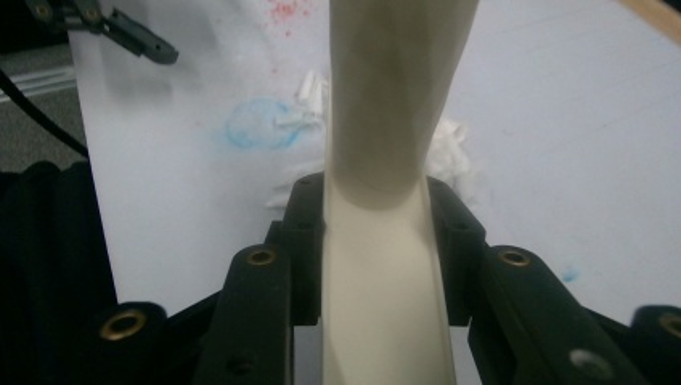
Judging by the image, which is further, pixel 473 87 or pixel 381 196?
pixel 473 87

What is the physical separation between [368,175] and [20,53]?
1.49 m

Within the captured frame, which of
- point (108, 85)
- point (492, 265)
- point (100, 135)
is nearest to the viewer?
point (492, 265)

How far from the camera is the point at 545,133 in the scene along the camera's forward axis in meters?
0.26

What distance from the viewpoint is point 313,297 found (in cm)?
7.8

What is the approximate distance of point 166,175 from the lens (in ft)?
0.69

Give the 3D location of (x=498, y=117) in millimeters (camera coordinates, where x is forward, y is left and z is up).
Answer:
(259, -118, 55)

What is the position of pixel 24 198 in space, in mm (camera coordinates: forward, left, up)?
(248, 225, -4)

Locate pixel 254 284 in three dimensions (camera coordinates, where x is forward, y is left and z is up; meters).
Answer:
(0.065, 0.016, -0.017)

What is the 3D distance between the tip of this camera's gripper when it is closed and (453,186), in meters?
0.13

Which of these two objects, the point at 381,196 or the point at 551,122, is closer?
the point at 381,196

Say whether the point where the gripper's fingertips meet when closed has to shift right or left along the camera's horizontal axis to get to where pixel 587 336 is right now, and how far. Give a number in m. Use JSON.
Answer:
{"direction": "right", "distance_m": 0.029}

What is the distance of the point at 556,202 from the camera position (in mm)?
226

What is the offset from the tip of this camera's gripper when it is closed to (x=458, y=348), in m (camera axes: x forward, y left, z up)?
(0.063, -0.051, -0.073)

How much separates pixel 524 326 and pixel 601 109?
11.62 inches

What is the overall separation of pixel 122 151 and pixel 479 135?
0.24 m

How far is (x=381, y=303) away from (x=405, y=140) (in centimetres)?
3.7

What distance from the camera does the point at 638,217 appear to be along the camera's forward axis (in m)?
0.23

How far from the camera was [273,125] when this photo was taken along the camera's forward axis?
9.29 inches

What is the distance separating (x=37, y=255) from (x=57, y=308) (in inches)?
1.56

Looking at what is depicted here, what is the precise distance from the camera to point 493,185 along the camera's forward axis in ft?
0.75

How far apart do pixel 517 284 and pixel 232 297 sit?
52 millimetres

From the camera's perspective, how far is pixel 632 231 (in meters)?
0.22

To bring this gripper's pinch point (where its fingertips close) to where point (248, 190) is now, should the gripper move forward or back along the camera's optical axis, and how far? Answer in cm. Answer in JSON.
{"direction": "forward", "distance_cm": 9.7}

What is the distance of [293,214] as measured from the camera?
8.6 centimetres

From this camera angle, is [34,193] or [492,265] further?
[34,193]

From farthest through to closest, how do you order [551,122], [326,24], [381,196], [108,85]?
[326,24] → [551,122] → [108,85] → [381,196]
